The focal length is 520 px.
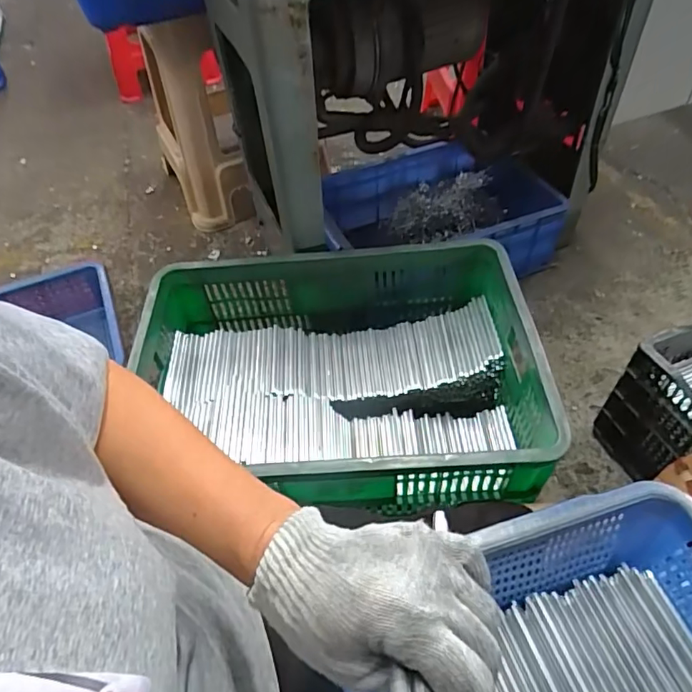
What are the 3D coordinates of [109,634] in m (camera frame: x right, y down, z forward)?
(-0.091, 0.111, 0.201)

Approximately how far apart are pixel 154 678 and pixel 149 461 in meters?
0.12

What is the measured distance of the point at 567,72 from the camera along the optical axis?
3.349ft

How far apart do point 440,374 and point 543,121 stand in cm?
64.9

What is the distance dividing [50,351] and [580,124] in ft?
3.92

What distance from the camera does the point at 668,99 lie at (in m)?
1.12

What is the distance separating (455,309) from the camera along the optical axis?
100.3cm

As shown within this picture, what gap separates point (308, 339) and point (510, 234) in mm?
492

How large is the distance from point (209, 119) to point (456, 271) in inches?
29.96

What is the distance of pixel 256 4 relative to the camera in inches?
26.17

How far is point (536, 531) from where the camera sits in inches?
18.46

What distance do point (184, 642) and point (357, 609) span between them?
0.400ft

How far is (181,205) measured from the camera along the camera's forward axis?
156.8 cm

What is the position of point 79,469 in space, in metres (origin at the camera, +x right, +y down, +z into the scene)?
(-0.131, 0.061, 0.258)

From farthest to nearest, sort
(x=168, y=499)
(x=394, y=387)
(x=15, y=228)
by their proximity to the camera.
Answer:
1. (x=15, y=228)
2. (x=394, y=387)
3. (x=168, y=499)

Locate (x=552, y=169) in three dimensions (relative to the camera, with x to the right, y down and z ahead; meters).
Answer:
(0.497, -0.423, 1.255)

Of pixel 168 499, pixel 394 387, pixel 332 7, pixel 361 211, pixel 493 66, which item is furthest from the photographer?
pixel 361 211

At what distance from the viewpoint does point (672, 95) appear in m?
1.12

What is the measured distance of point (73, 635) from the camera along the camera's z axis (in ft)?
0.62

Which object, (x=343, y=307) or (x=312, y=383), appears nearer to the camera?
(x=312, y=383)

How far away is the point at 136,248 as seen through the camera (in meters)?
1.44

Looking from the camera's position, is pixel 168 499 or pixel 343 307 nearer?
pixel 168 499
